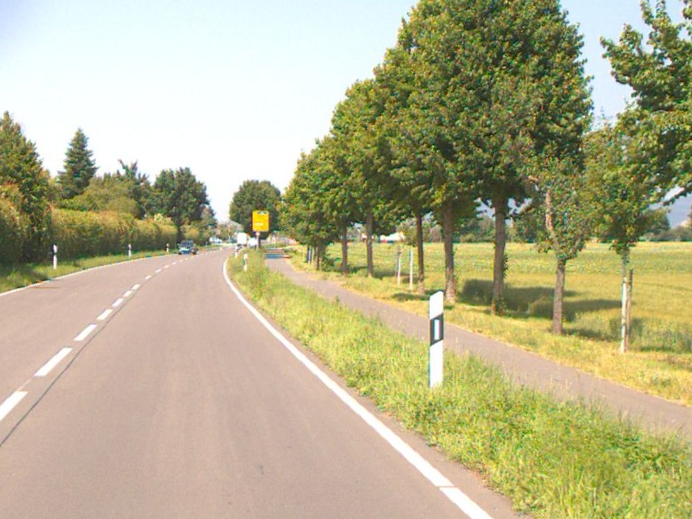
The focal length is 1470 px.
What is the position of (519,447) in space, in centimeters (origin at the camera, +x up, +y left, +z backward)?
(-119, -114, -997)

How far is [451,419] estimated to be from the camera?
1205 centimetres

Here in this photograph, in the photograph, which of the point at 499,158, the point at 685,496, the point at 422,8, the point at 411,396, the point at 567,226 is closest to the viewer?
the point at 685,496

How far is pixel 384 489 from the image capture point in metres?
9.41

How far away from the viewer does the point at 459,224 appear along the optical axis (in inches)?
2236

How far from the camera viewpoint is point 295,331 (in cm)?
2502

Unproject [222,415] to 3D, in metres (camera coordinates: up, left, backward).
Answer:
(-1.33, 1.11, -13.17)

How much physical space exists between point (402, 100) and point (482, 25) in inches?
357

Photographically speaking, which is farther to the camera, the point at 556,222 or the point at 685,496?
the point at 556,222

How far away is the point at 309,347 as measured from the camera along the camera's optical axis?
72.3ft

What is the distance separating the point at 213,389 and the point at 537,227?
1081 inches

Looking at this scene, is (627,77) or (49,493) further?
(627,77)

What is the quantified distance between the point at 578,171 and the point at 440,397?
2725 centimetres

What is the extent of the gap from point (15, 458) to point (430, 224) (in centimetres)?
5245

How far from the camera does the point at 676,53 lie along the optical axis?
2508 cm

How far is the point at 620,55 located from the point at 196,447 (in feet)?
53.1

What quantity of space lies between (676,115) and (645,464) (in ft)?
49.2

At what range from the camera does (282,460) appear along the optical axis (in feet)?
34.2

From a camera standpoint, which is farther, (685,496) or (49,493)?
(49,493)

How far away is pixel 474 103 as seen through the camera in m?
46.2

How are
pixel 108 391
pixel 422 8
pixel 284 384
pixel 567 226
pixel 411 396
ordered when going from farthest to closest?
pixel 422 8 → pixel 567 226 → pixel 284 384 → pixel 108 391 → pixel 411 396

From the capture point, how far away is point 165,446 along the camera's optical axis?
11000 millimetres

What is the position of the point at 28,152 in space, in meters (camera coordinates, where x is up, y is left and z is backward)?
(4.71, 14.74, -67.36)
